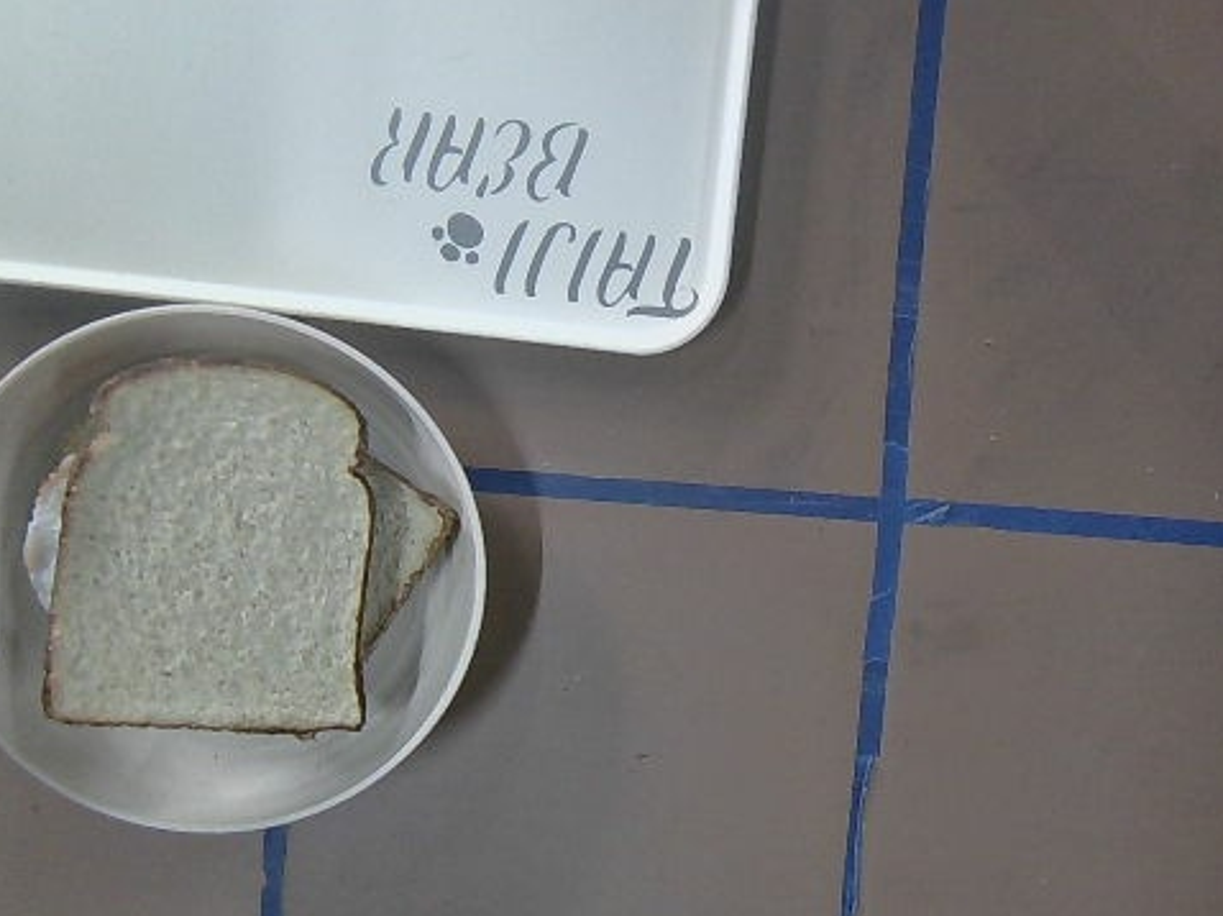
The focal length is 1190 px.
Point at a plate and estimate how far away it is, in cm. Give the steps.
Pixel: (431, 671)
Endpoints: (216, 305), (216, 832)
Span in pixels = 832 - 305 = 527 px
Physical span ≈ 21.1 cm
Depth = focal length · physical span / span in pixels = 1190 · 21.1 / 527 = 47.6 cm
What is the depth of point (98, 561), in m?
0.442
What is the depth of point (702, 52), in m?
0.459
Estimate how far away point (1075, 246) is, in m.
0.464
